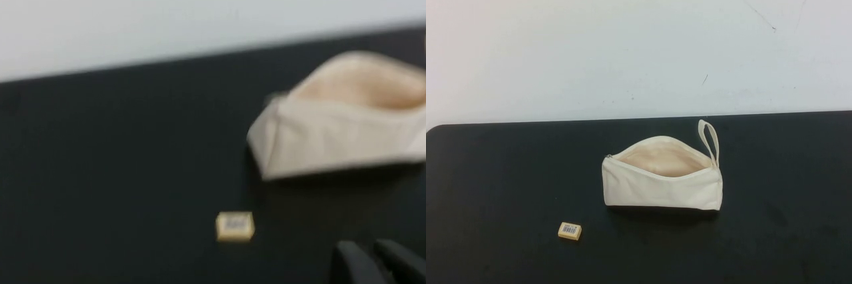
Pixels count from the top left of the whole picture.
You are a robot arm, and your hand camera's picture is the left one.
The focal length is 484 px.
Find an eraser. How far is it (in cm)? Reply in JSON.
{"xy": [234, 226], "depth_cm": 46.2}
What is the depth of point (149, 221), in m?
0.459
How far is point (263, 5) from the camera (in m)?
0.632
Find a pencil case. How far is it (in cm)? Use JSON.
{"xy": [346, 128], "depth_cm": 45.5}
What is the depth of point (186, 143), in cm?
52.6
